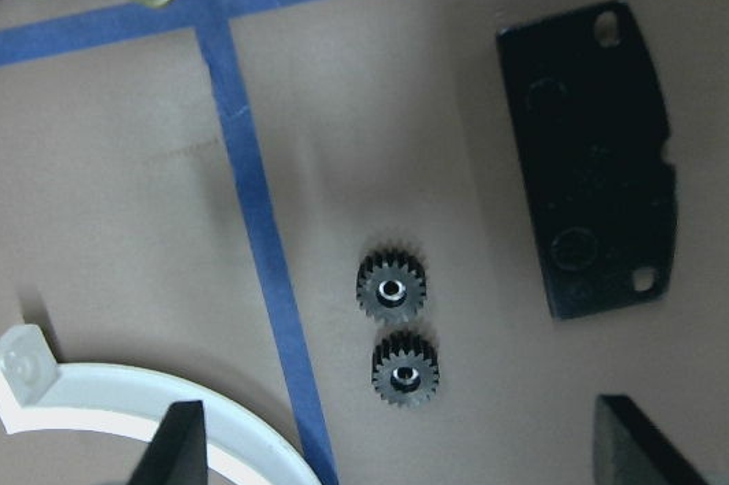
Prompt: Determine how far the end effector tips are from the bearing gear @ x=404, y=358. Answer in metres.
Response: 0.045 metres

